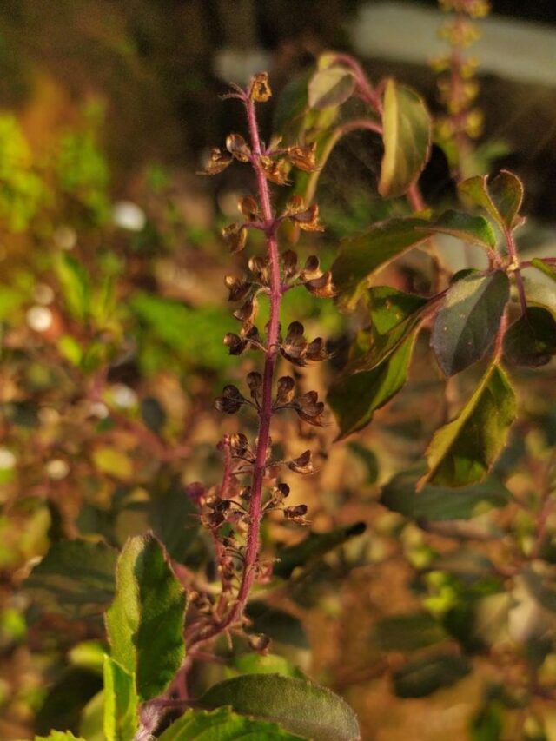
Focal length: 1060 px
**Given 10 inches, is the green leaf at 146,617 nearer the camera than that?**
Yes.

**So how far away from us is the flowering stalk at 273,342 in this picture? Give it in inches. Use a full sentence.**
The flowering stalk at 273,342 is at a depth of 7.0 inches.

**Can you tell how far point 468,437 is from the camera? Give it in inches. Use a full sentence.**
The camera's distance to point 468,437 comes out to 8.2 inches.

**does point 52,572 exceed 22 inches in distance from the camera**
No.

